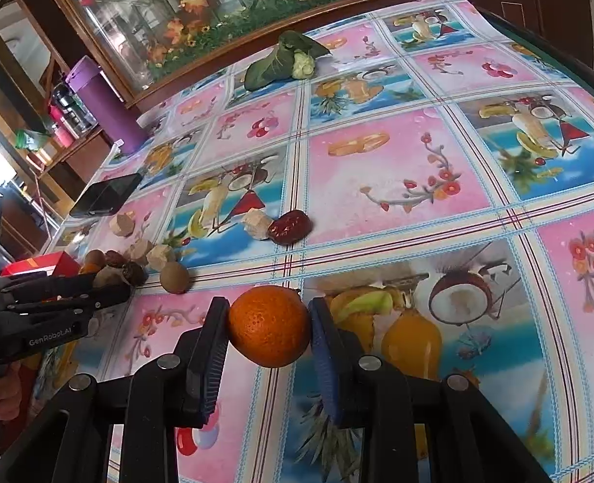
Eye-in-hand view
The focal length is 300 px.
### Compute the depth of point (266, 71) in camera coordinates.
40.4 centimetres

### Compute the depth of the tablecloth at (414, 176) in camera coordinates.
19.4 centimetres

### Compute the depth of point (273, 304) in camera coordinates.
10.5 centimetres

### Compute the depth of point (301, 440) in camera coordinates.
11.6 centimetres

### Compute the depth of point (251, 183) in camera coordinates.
26.1 centimetres

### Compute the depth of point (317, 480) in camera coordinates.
10.0 centimetres

